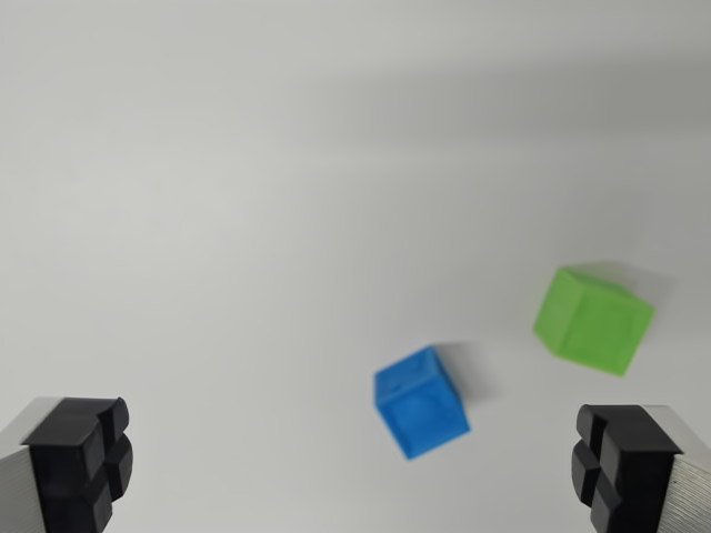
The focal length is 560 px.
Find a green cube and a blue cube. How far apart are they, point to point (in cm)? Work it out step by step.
Green cube: pixel (591, 322), depth ≈ 39.8 cm
Blue cube: pixel (418, 402), depth ≈ 41.6 cm
Gap across the image ≈ 13.5 cm
Depth gap = 41.6 − 39.8 = 1.8 cm
Distance = √(gap across the image² + depth gap²) = √(13.5² + 1.8²) = 13.6 cm
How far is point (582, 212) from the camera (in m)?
0.431
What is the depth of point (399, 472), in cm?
48.7
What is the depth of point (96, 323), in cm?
46.0
